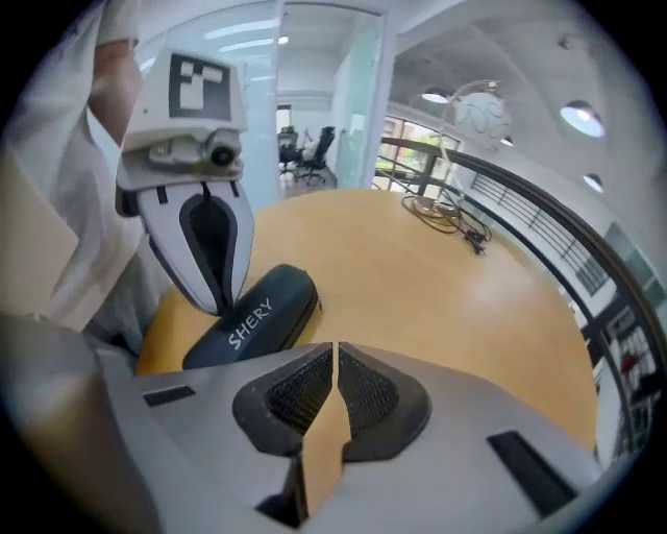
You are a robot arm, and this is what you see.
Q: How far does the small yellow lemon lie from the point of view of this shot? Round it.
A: I don't see the small yellow lemon anywhere in the frame.
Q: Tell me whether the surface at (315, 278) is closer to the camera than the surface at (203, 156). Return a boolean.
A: False
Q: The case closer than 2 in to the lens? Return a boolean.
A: False
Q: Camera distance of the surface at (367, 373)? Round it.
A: 3 in
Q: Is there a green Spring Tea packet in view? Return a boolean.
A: False
